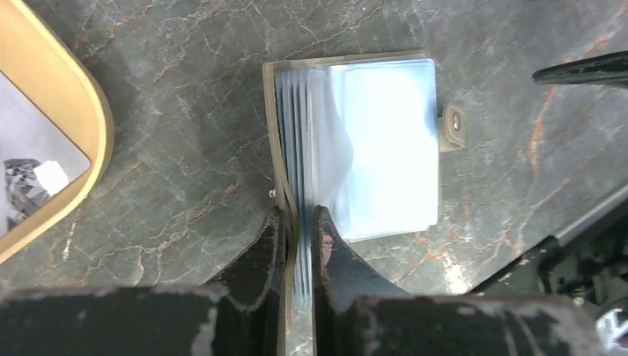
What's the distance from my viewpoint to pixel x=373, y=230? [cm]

Close to 21.9 cm.

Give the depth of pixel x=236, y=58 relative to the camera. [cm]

The depth is 18.7 cm.

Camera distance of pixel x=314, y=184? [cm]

Roughly 19.2 cm from the viewpoint.

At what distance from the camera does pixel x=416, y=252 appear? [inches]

Roughly 9.6 in.

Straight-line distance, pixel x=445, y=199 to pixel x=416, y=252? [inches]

Close to 1.5 in.

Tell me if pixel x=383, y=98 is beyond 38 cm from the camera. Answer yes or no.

no

